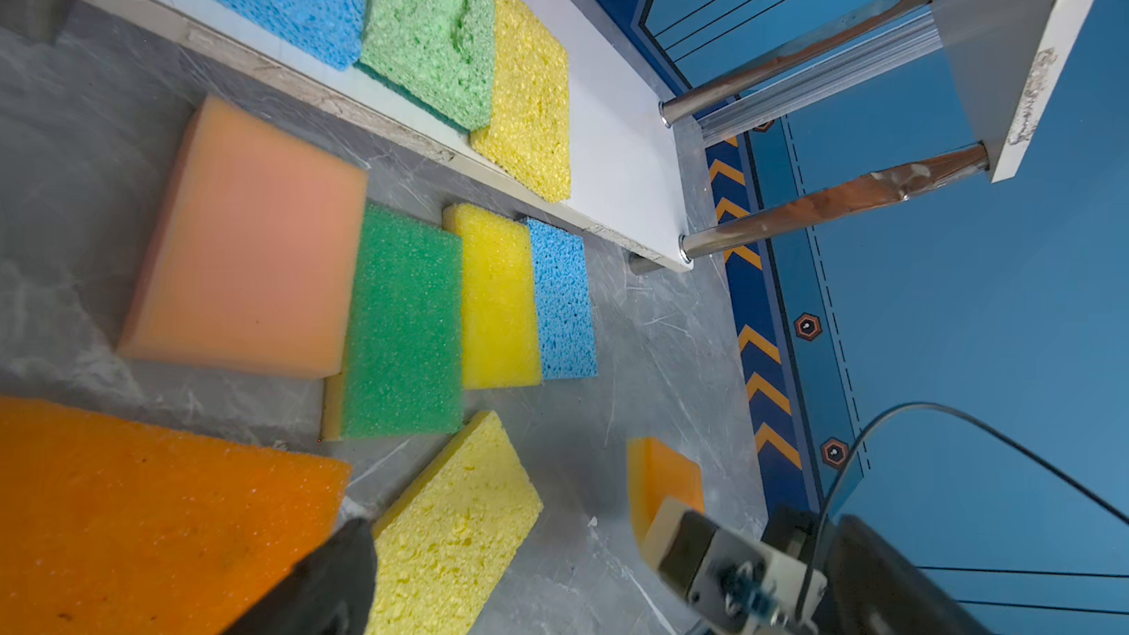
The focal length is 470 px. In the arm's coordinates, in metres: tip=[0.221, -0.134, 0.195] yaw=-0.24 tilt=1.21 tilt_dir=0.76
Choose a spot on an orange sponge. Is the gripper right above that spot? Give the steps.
Orange sponge: at (129, 530)
Going straight down, the gripper lands at: (238, 536)
Gap right in the picture ≈ -0.032 m
Gap up in the picture ≈ 0.002 m
Picture right, in the arm's axes = (cos(yaw), sin(yaw)) = (cos(-0.24), sin(-0.24)) = (0.971, -0.238)
Picture up, in the arm's axes = (-sin(yaw), cos(yaw)) = (0.238, 0.971)
Move = gap right × picture right + gap up × picture up = -0.032 × (0.971, -0.238) + 0.002 × (0.238, 0.971) = (-0.031, 0.010) m
Target = tip + move = (0.221, -0.134) + (-0.031, 0.010) = (0.190, -0.124) m
Distance to move = √((-0.031)² + 0.010²) = 0.033 m
Lined up (within 0.02 m)? 0.033 ≥ 0.02, so no
